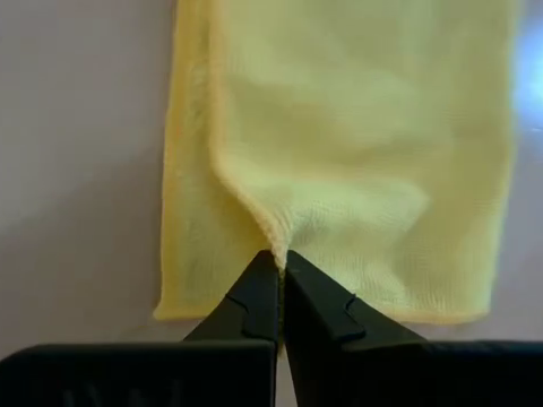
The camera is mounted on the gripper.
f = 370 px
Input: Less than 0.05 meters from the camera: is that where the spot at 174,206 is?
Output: no
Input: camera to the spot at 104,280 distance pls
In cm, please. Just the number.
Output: 11.1
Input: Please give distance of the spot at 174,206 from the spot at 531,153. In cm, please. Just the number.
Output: 18.7
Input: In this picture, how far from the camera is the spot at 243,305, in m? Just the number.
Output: 0.070
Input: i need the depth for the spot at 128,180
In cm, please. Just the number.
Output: 11.2
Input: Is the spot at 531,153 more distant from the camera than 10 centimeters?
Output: yes
